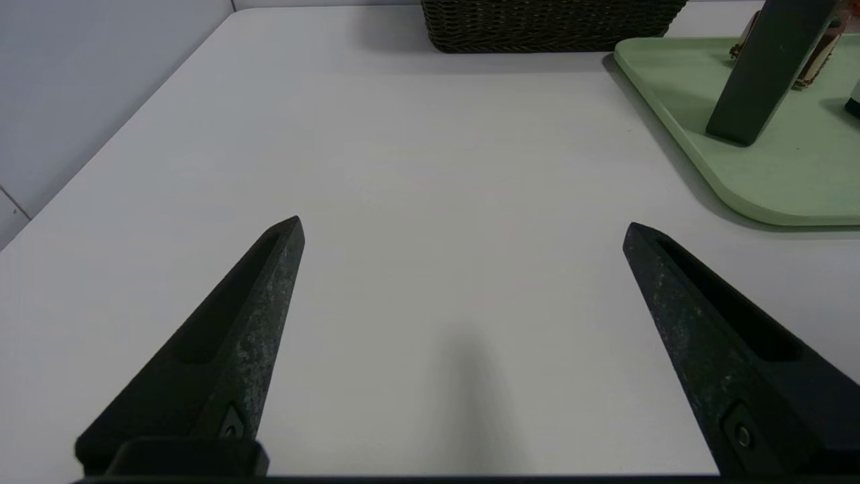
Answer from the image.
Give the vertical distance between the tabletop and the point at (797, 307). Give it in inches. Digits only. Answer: 0.0
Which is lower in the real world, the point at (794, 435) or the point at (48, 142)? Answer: point at (48, 142)
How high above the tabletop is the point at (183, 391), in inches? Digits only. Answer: 4.3
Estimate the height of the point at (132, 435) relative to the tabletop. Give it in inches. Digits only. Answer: 4.4
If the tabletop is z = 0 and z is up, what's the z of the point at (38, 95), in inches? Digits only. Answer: 1.9
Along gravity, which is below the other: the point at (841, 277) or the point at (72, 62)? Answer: point at (841, 277)
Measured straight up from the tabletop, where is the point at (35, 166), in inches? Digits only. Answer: 0.7
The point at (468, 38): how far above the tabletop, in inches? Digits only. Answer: 0.7
